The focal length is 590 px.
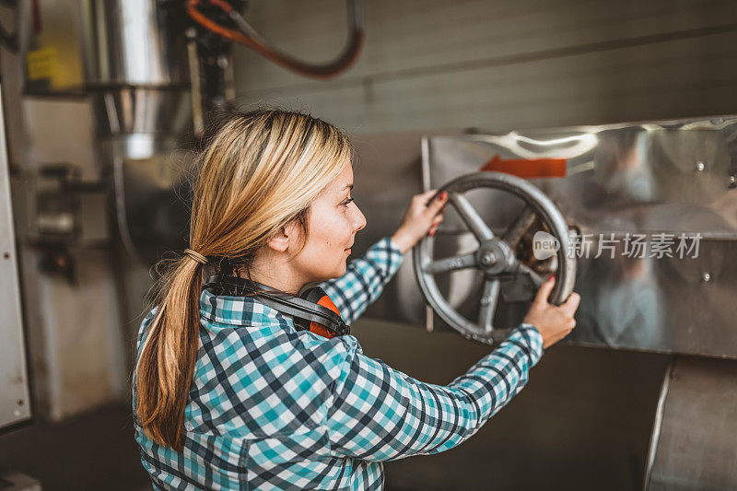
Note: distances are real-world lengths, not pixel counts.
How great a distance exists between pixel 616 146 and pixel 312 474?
90cm

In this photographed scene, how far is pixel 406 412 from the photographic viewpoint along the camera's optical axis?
0.83 m

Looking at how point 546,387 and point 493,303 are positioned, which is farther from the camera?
point 546,387

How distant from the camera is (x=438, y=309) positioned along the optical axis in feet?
4.38

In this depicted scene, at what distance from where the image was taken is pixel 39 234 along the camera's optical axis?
2.76 metres

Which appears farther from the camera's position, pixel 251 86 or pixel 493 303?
pixel 251 86

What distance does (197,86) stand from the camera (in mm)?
2234

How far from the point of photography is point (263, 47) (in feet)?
6.83

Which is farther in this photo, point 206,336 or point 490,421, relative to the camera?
point 490,421

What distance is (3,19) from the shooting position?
2668 mm

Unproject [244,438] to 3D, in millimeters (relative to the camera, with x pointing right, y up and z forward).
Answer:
(-169, -263, 809)

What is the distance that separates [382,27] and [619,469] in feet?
7.14

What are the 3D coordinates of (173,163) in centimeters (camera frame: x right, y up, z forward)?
(-67, 28, 206)

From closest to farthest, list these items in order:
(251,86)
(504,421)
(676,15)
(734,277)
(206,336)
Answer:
(206,336)
(734,277)
(676,15)
(504,421)
(251,86)

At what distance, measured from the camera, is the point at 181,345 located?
844 millimetres

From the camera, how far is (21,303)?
55.7 inches

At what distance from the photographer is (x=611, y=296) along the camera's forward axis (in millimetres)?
1297

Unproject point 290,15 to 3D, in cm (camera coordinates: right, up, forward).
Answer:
(-41, 121, 313)

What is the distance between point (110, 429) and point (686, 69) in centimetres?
294

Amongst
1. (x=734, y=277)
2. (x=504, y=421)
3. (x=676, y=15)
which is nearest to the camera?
(x=734, y=277)

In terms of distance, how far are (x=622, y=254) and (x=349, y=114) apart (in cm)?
194

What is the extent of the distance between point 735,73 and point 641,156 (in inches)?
46.2

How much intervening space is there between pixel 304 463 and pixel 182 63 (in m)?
1.83
